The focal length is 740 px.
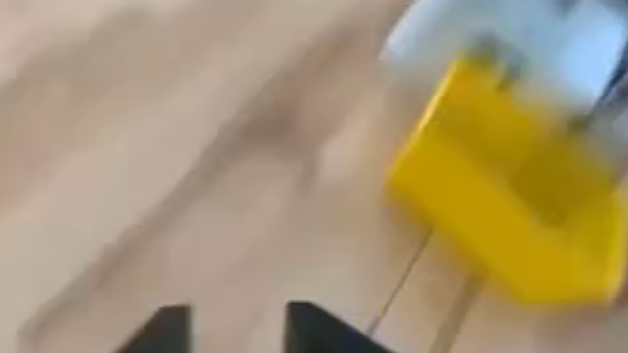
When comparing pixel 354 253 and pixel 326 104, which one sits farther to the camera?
pixel 326 104

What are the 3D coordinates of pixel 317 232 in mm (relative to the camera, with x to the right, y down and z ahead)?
(0, 32, 425)

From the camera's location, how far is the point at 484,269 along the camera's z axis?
48.6cm

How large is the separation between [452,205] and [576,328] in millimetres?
128

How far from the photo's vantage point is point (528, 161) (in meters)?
0.54

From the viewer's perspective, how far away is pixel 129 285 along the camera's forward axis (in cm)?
33.4

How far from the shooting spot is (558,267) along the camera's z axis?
18.06 inches

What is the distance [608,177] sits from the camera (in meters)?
0.53

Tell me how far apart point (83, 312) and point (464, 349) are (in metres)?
0.23

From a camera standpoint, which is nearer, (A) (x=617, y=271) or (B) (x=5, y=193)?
(B) (x=5, y=193)

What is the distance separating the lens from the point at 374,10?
0.60 meters

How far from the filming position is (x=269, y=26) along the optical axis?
1.663ft

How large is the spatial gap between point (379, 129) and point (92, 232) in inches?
9.23

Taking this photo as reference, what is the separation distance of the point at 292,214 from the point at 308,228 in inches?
0.47

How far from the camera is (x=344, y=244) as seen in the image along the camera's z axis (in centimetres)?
43.3

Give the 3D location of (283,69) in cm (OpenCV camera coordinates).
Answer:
(-2.2, -6.9, 48.9)

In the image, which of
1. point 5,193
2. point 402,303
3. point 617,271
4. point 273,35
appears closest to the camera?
point 5,193

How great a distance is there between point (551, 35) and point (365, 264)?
0.30 meters

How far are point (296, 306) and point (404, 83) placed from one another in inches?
18.28

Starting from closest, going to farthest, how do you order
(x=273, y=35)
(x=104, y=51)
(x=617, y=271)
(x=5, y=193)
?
1. (x=5, y=193)
2. (x=104, y=51)
3. (x=617, y=271)
4. (x=273, y=35)

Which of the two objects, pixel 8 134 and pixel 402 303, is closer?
pixel 8 134

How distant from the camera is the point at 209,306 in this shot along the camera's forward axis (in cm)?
35.5

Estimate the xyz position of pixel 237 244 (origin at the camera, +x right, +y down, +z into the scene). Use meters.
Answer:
(-0.041, 0.035, 0.386)
